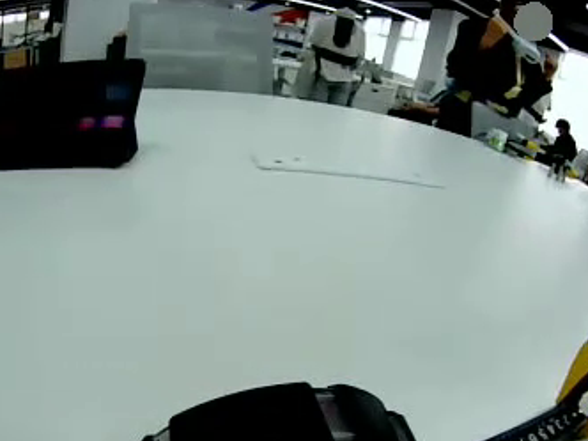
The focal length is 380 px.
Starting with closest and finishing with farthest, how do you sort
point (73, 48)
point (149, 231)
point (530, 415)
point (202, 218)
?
point (530, 415), point (149, 231), point (202, 218), point (73, 48)

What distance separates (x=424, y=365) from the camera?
0.214 metres

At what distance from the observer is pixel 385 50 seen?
6.057 meters

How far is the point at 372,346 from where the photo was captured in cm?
22.2

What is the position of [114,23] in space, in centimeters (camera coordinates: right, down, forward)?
(-221.3, -259.7, 390.2)

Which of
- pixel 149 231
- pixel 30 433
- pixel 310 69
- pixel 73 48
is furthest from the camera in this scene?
pixel 73 48

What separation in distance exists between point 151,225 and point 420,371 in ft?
0.776

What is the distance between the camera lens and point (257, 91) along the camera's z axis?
44.73 inches

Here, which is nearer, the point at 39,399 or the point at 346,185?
the point at 39,399

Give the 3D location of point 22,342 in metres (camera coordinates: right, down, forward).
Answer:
(-0.155, 0.062, 0.164)

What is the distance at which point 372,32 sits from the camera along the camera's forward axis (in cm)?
611.9

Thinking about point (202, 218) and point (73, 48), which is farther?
point (73, 48)

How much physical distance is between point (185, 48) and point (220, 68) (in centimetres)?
12.6

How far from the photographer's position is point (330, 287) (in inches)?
10.62

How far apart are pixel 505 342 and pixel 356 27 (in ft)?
8.375

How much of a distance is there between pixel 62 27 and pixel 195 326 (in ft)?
16.864

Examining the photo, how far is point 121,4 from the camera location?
3830 mm

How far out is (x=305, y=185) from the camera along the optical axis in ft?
1.469

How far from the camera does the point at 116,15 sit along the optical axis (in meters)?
3.859

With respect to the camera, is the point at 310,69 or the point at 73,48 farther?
the point at 73,48

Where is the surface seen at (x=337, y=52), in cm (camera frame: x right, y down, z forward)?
(29.0, -115.5, 236.2)

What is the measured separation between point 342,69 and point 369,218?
92.29 inches

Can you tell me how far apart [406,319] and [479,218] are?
0.311 m
